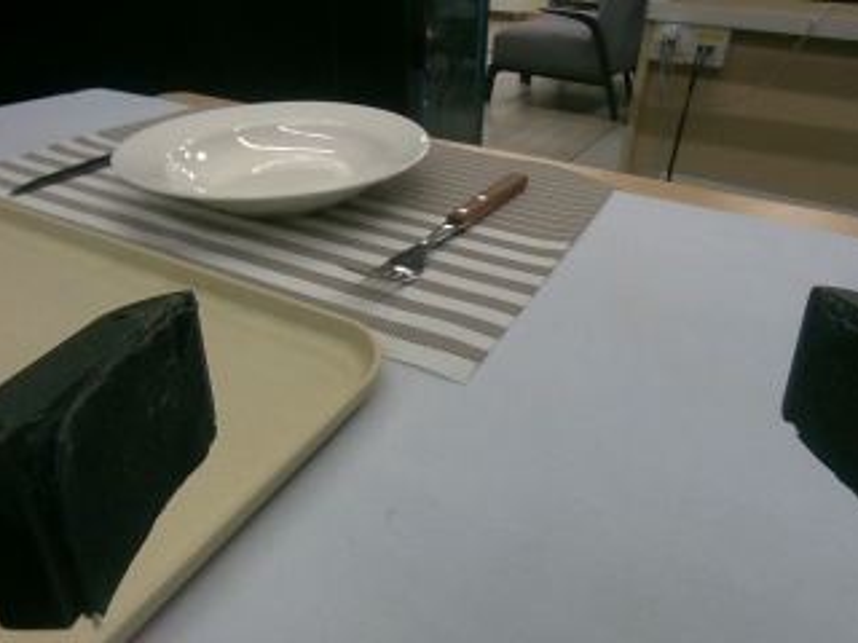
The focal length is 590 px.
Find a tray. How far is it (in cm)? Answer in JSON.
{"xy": [4, 274], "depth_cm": 31.2}
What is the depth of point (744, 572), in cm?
18.1
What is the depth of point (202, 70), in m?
1.193
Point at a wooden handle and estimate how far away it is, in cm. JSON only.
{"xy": [508, 186], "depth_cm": 42.4}
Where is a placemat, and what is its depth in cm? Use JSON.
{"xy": [441, 317], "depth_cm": 29.5}
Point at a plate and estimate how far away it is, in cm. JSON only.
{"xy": [269, 159], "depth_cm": 45.9}
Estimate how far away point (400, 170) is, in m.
0.369
